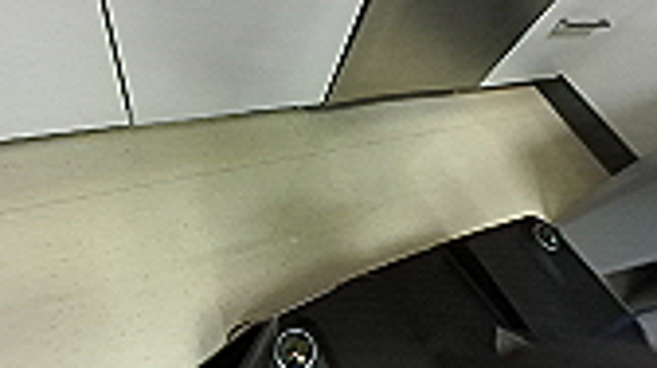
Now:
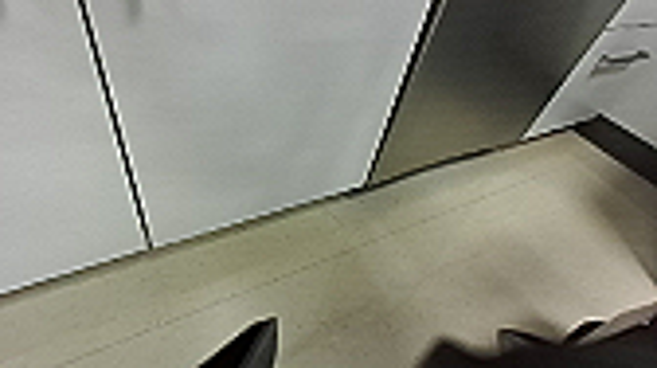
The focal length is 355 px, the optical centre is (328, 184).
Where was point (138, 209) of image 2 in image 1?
[123, 88]
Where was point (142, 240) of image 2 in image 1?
[126, 117]
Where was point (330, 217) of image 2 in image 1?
[290, 126]
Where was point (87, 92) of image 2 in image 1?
out of view
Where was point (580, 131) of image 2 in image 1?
[541, 88]
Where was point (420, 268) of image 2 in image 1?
[358, 179]
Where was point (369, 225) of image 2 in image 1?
[324, 138]
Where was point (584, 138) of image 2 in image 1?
[542, 96]
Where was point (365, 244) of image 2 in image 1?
[316, 153]
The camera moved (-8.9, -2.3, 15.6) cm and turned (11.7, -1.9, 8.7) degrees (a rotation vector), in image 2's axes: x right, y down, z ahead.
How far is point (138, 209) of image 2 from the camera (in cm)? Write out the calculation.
In image 1: (123, 88)
Lens distortion: small
With the camera's turn undone = (123, 88) rotated by (-11.7, 1.9, -8.7) degrees = (137, 193)
Shift in y = 193 - 209 = -16 px
Pixels from centre = 193 - 184 = 9 px
Depth = (focal length * move down - pixels from centre * move ahead) / shift = (355 * (-2.3) - 9 * 15.6) / (-16) = (-816.5 - 140.4) / (-16) = -956.9 / (-16) = 59.8 cm
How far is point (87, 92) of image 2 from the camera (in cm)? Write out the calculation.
In image 1: out of view, so can't triangulate
Estimated depth ≈ 42.2 cm
